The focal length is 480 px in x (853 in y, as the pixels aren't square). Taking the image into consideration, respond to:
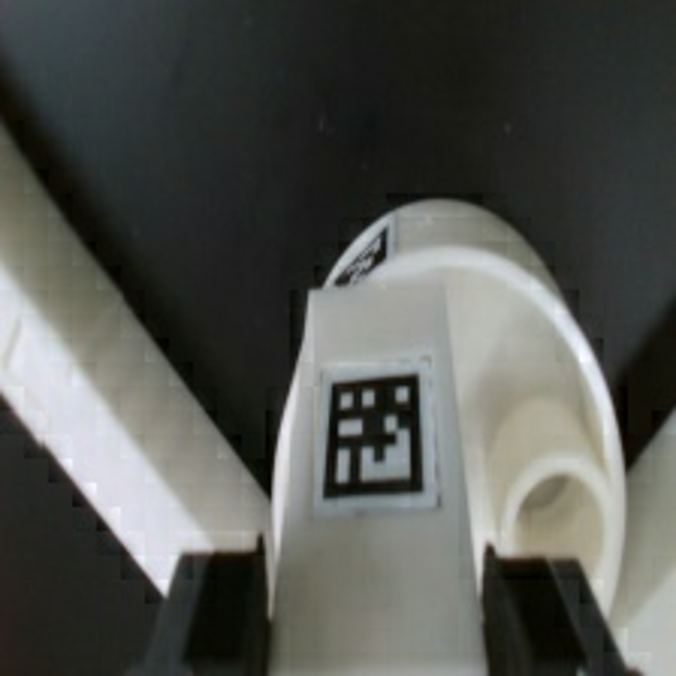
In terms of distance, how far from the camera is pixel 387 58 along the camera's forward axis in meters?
0.145

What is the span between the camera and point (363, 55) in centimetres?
14.5

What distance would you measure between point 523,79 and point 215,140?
9.6 cm

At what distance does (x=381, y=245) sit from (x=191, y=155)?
0.218ft

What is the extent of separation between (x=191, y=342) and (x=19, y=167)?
0.063m

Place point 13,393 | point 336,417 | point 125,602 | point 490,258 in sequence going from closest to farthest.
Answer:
point 336,417, point 490,258, point 13,393, point 125,602

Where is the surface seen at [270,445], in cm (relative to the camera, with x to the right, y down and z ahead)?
(-2.7, 2.3, 17.5)

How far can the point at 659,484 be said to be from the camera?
5.94 inches

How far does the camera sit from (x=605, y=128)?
14.4cm

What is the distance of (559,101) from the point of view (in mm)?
144

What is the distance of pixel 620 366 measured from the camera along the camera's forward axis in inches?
6.22

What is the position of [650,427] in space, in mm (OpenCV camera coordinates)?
(103, 18, 161)

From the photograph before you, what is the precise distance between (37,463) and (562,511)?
0.635 feet

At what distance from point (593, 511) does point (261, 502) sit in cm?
11.0

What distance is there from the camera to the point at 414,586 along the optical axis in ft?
0.232

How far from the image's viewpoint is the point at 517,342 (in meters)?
0.149

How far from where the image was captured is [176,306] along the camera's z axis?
0.167m

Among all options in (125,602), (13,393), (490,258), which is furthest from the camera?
(125,602)

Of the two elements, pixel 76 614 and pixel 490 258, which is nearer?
pixel 490 258

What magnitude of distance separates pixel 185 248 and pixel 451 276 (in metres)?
0.089

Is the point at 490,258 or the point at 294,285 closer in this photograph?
the point at 490,258

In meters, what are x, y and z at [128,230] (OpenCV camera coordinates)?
(-0.073, -0.019, 0.163)

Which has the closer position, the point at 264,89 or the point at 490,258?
the point at 490,258
